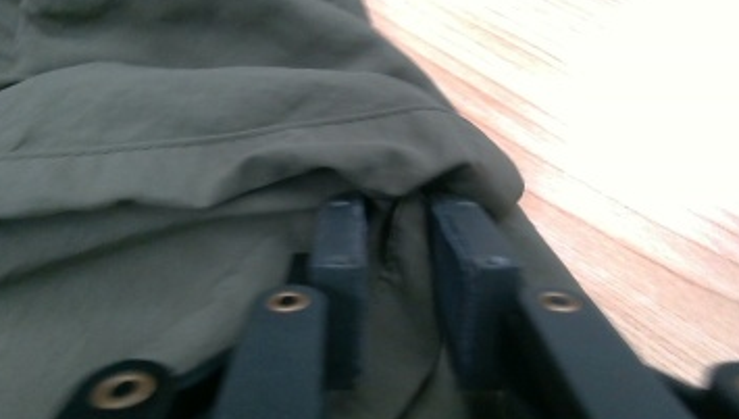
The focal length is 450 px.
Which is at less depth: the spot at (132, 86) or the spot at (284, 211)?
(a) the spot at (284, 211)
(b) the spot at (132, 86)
a

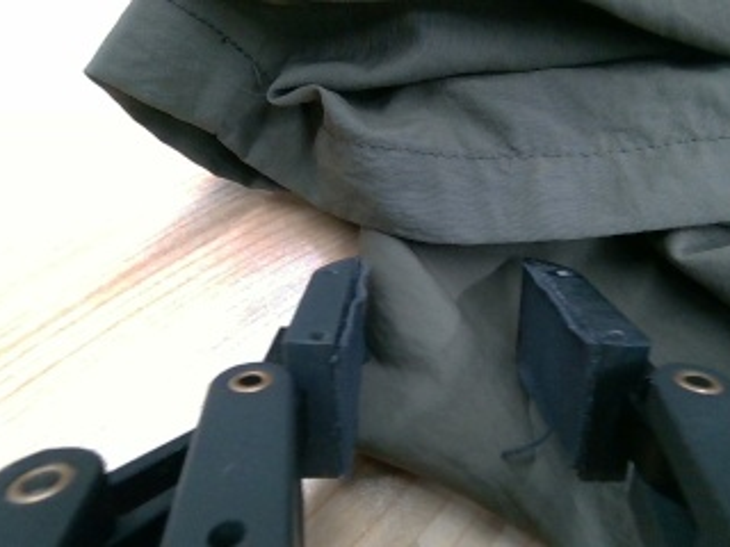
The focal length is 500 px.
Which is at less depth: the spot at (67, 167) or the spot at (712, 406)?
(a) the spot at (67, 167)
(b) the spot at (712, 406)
b

